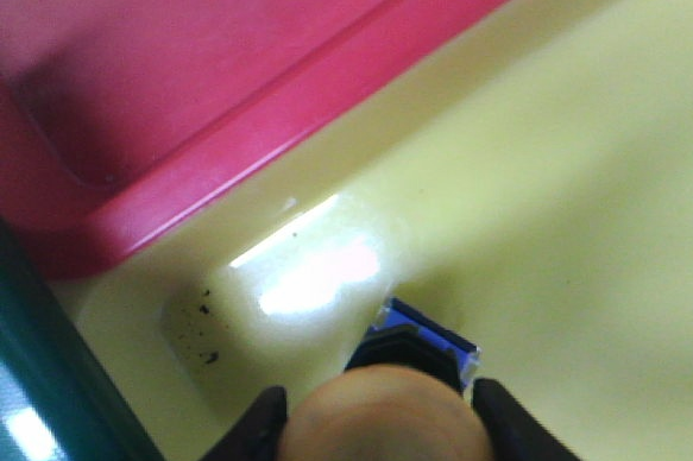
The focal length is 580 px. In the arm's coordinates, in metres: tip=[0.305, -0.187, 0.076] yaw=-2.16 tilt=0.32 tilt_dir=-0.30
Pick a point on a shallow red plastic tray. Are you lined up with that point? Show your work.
Shallow red plastic tray: pixel (144, 105)
Spot straight below the gripper: (392, 430)
Offset right in the image ≈ -0.077 m
Offset up in the image ≈ 0.081 m
Image right, in the arm's axes = (cos(yaw), sin(yaw)) = (cos(-2.16), sin(-2.16)) = (-0.556, -0.831)
Image up, in the arm's axes = (-sin(yaw), cos(yaw)) = (0.831, -0.556)
Move = offset right × image right + offset up × image up = -0.077 × (-0.556, -0.831) + 0.081 × (0.831, -0.556) = (0.110, 0.019) m
New position = tip + move = (0.305, -0.187) + (0.110, 0.019) = (0.415, -0.168) m
Distance to move = √(0.110² + 0.019²) = 0.112 m
Lined up (within 0.02 m)? 0.112 ≥ 0.02, so no
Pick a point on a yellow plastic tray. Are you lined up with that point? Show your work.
Yellow plastic tray: pixel (548, 185)
Spot straight below the gripper: (392, 430)
Offset right in the image ≈ 0.042 m
Offset up in the image ≈ 0.053 m
Image right, in the arm's axes = (cos(yaw), sin(yaw)) = (cos(-2.16), sin(-2.16)) = (-0.556, -0.831)
Image up, in the arm's axes = (-sin(yaw), cos(yaw)) = (0.831, -0.556)
Move = offset right × image right + offset up × image up = 0.042 × (-0.556, -0.831) + 0.053 × (0.831, -0.556) = (0.021, -0.064) m
New position = tip + move = (0.305, -0.187) + (0.021, -0.064) = (0.326, -0.251) m
Distance to move = √(0.021² + (-0.064)²) = 0.067 m
Lined up (within 0.02 m)? 0.067 ≥ 0.02, so no
